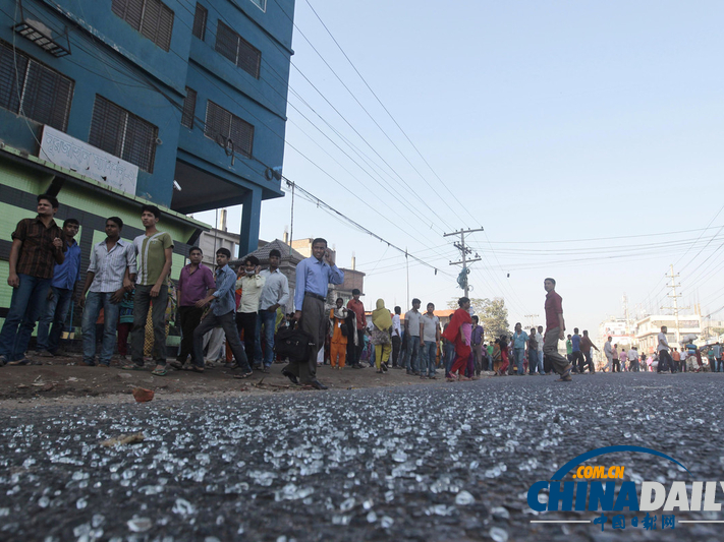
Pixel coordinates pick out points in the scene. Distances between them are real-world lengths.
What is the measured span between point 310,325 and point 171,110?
8.88 meters

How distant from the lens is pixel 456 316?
906 cm

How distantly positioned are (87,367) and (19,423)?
3.26 meters

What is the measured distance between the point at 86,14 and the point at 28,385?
29.1 ft

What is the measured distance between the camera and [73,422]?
7.24 ft

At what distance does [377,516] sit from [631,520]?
1.70ft

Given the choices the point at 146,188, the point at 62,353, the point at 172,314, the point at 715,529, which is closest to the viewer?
the point at 715,529

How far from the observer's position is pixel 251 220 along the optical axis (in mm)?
14388

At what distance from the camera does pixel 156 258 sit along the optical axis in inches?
210

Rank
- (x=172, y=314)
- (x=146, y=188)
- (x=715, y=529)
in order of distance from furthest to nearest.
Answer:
(x=146, y=188) → (x=172, y=314) → (x=715, y=529)

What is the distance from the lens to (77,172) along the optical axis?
344 inches

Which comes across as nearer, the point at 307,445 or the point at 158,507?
the point at 158,507

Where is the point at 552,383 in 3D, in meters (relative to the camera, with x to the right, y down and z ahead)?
(3.05, 1.82, 7.08)

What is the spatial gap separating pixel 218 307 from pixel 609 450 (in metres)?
5.32

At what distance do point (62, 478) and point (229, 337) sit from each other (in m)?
4.99

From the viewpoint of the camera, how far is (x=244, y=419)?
7.61ft

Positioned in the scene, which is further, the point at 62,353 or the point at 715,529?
the point at 62,353

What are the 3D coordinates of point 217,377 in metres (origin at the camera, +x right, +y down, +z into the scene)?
(-1.94, 1.44, 5.78)

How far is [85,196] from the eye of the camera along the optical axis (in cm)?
879

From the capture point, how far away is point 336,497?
1.06 meters

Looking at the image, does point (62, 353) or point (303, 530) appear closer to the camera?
point (303, 530)

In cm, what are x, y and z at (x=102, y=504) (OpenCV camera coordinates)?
(-61, 55, 101)

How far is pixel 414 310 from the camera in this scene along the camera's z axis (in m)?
10.1
